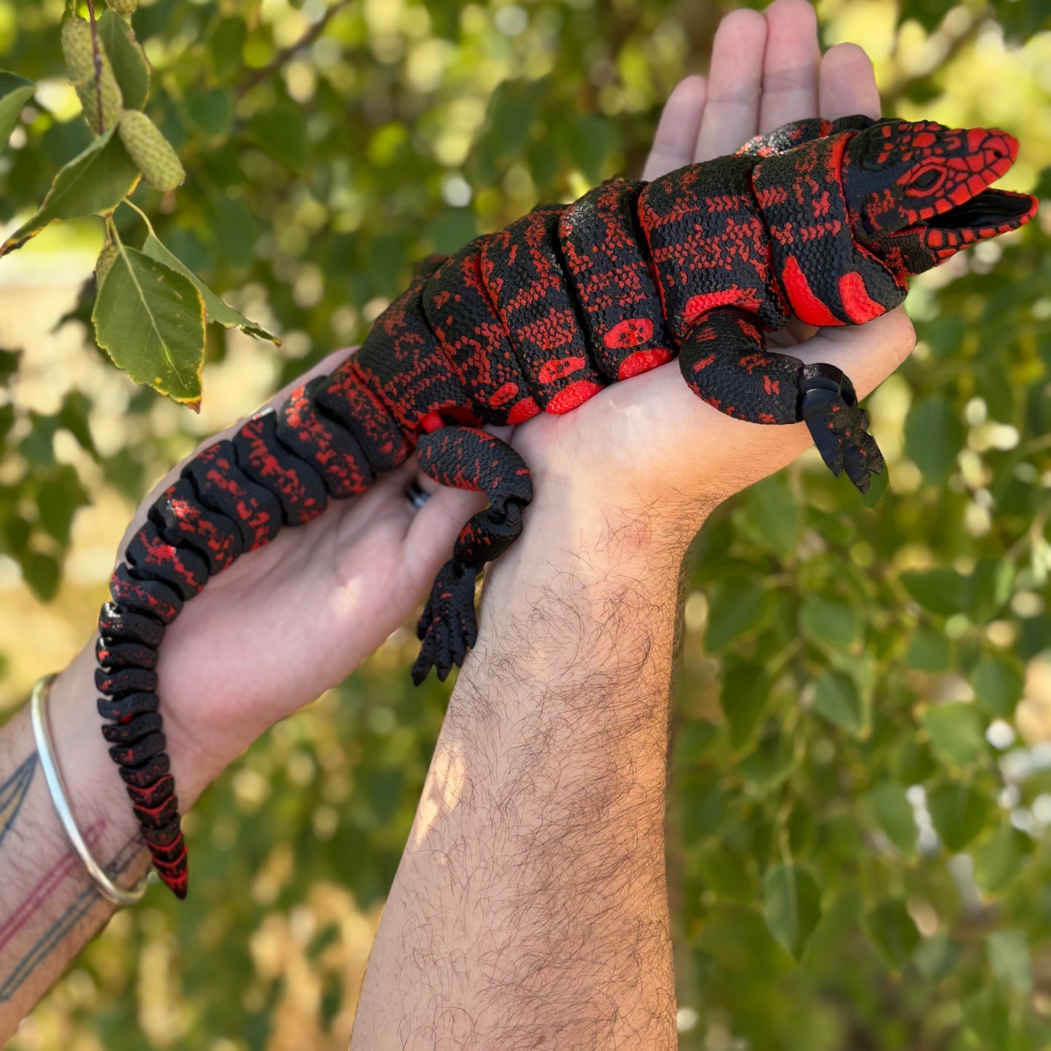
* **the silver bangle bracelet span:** 7.3 centimetres
